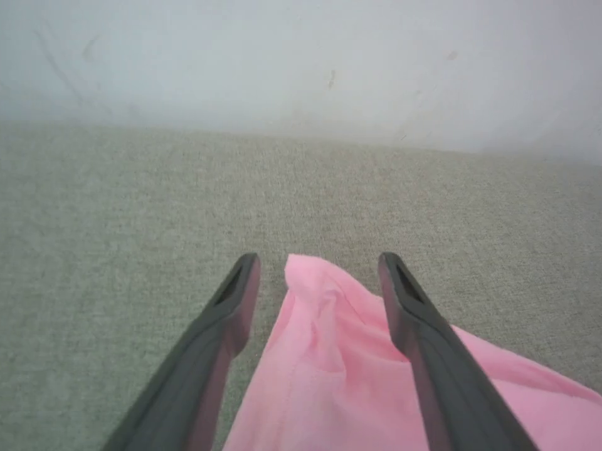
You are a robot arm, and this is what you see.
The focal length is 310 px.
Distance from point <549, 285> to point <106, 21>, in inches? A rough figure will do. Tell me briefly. Looks like 17 in.
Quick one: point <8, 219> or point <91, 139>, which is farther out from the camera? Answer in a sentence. Point <91, 139> is further away.
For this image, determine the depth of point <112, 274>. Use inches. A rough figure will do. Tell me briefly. Looks like 6 in.
